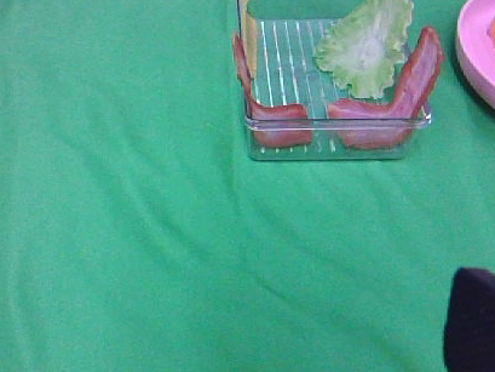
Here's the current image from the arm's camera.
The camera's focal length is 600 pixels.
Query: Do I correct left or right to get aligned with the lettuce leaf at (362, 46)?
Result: Right.
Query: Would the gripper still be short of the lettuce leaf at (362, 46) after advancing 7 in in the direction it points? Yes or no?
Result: Yes.
